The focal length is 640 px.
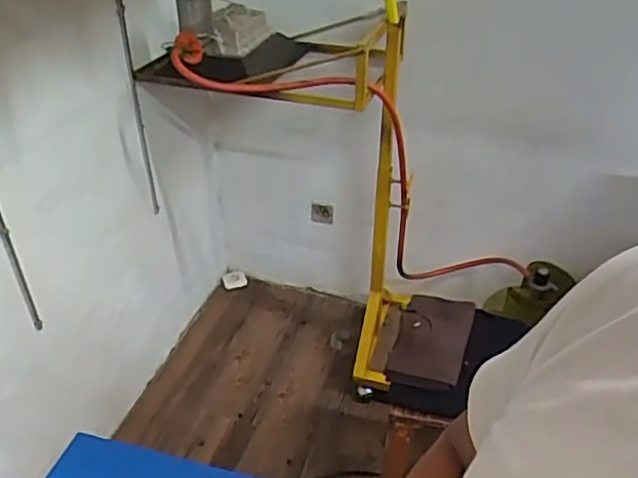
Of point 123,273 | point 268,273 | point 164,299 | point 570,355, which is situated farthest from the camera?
point 268,273

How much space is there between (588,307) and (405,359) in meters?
1.043

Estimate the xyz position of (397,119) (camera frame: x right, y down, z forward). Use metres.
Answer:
(0.197, -0.300, 1.596)

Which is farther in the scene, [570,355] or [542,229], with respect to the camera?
[542,229]

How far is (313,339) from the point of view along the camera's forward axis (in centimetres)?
217.9

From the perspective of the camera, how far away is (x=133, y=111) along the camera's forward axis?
1589 mm

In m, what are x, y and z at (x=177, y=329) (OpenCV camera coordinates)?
(-0.465, 0.299, 2.096)

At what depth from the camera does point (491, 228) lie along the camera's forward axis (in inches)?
76.84

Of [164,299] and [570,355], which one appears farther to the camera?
[164,299]

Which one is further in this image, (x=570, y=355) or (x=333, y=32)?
(x=333, y=32)

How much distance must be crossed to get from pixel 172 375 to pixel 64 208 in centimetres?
70.9

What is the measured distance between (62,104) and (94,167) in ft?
0.765

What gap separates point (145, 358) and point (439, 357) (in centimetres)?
100.8

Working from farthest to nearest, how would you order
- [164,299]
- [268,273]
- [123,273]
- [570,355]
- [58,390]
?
[268,273], [164,299], [123,273], [58,390], [570,355]

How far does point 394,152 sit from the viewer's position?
1662mm

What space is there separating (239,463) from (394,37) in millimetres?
1223

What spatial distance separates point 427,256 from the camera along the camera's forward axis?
6.521 feet

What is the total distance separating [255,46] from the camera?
1.612m

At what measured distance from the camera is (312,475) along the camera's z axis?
171.2cm

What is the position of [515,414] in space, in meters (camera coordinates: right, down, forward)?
(0.100, 0.089, 0.322)

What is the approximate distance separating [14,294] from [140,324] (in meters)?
0.634

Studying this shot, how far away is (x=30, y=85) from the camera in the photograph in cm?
130.2

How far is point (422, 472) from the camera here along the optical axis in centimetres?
50.1
